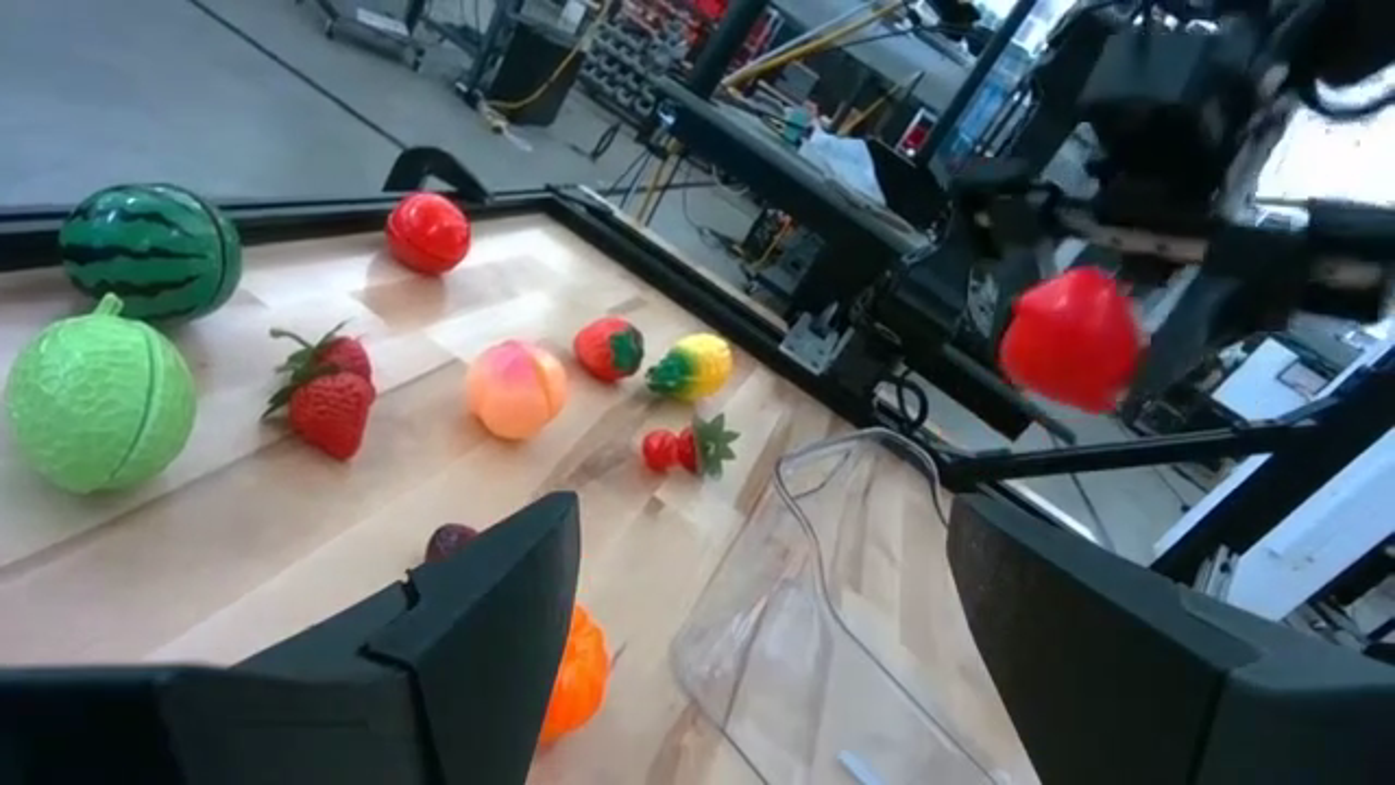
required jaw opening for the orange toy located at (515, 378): 2.0 in
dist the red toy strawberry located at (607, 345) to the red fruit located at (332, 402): 8.2 in
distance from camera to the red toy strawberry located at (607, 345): 19.0 in
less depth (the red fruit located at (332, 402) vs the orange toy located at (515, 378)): The red fruit
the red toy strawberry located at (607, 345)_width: 1.8 in
